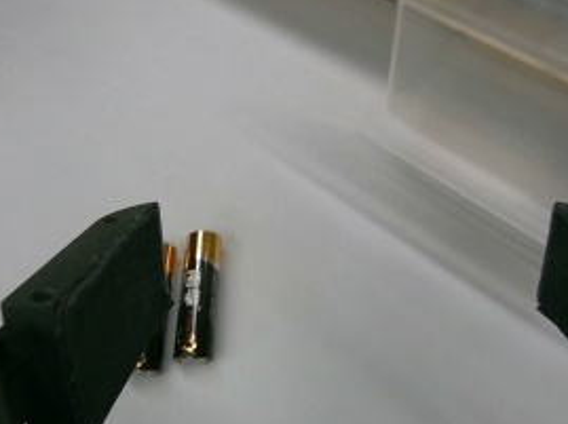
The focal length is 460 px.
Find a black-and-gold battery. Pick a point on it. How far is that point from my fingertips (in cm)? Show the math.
Where the fingertips would meet: at (348, 222), depth ≈ 11.2 cm
Black-and-gold battery: at (195, 321), depth ≈ 16.8 cm
Ahead = object depth - fingertip depth = 16.8 - 11.2 = 5.6 cm
Right of the fingertips ≈ -5.1 cm
Down from the fingertips ≈ 4.0 cm
Total distance = √(ahead² + right² + down²) = √(5.6² + (-5.1)² + 4.0²) = 8.6 cm
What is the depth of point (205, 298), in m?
0.173
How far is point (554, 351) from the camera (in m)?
0.163
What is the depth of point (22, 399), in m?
0.064
